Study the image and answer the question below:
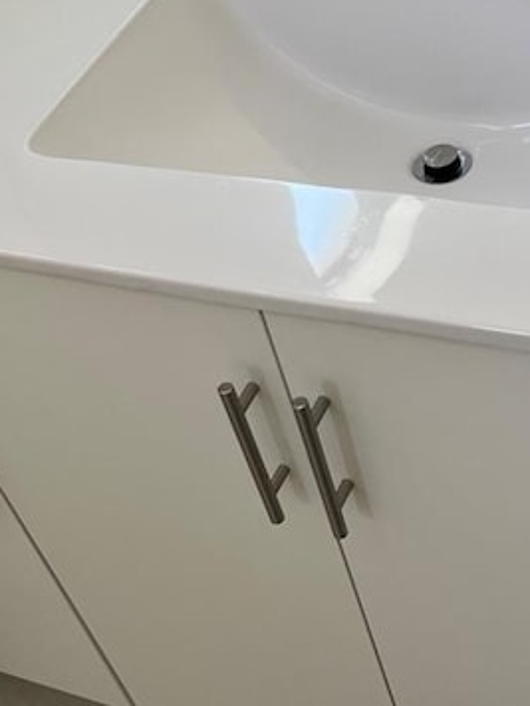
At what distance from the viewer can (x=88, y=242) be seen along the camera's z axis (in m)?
0.90

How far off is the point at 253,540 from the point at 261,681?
9.7 inches

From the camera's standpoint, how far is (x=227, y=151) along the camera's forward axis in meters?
1.13

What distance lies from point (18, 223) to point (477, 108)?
42 cm

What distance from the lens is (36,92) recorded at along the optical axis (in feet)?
3.51

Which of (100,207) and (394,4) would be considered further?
(394,4)

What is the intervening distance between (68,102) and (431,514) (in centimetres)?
44

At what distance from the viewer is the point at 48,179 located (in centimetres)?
97

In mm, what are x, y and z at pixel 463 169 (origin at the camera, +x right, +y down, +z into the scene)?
(168, -154, 1079)

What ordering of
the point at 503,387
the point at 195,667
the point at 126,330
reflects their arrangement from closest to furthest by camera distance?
1. the point at 503,387
2. the point at 126,330
3. the point at 195,667

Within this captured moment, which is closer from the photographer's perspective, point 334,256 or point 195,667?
point 334,256

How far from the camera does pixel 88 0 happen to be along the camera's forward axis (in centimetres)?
117

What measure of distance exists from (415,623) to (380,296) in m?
0.38

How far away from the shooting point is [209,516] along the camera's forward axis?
109cm

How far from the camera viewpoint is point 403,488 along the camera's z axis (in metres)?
0.94

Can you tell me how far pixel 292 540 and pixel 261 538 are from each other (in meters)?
0.03

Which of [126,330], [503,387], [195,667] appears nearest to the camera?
[503,387]

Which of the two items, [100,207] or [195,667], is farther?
[195,667]

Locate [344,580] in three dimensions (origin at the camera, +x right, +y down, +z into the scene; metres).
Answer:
(0.07, 0.19, 1.07)

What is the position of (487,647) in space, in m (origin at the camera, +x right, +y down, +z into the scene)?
(0.18, 0.24, 1.04)

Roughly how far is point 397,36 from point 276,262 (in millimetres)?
377

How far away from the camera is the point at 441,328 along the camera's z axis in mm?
768

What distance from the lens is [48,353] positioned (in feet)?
3.36
